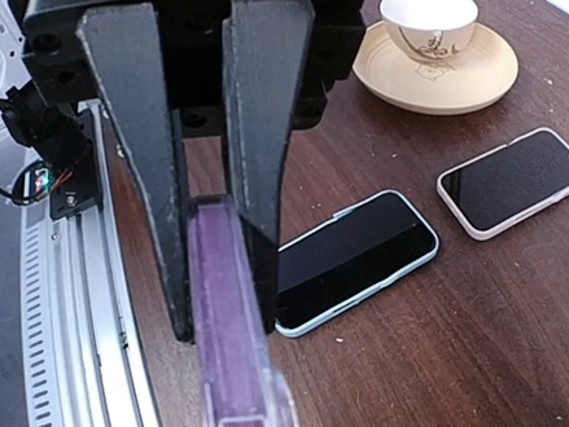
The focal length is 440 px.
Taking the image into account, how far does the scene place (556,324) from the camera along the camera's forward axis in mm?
294

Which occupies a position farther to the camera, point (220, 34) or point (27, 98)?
point (27, 98)

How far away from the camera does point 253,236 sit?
0.091 metres

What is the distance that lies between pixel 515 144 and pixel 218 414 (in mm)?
422

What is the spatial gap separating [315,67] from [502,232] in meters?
0.285

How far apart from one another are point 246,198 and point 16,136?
0.465 meters

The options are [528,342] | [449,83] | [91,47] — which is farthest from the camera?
[449,83]

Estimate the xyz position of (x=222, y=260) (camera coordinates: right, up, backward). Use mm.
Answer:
(-11, -8, -78)

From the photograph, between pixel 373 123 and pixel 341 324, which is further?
pixel 373 123

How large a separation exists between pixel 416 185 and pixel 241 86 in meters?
0.336

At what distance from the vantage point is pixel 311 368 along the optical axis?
316 mm

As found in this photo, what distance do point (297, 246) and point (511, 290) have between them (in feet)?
0.602

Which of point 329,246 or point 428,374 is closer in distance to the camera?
point 428,374

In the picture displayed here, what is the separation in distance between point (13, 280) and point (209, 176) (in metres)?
0.251

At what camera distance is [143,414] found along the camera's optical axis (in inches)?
12.32

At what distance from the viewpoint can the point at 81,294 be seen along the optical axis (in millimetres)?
395

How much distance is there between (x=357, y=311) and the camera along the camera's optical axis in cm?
33.7

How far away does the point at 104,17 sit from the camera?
0.085 meters

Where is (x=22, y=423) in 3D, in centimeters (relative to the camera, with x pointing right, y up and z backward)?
(-23.5, -19.1, -31.7)

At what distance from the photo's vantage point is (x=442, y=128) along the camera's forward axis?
0.436 m

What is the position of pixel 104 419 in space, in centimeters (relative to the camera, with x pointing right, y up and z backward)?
(-14.6, -17.1, -31.3)

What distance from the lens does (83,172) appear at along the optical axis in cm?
49.0

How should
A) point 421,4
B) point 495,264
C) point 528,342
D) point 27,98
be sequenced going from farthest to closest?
1. point 421,4
2. point 27,98
3. point 495,264
4. point 528,342
